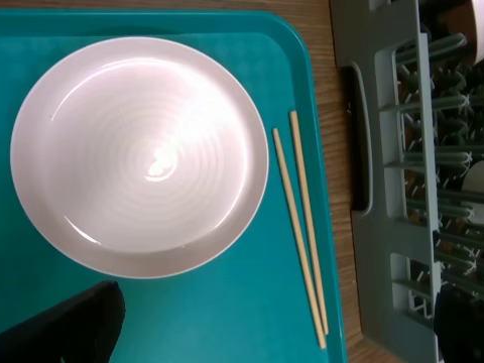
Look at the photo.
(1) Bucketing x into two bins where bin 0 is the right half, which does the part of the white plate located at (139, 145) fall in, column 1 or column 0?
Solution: column 1
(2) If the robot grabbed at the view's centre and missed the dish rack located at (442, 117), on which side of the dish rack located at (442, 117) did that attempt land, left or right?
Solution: left
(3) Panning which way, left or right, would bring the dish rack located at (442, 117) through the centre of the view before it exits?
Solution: right
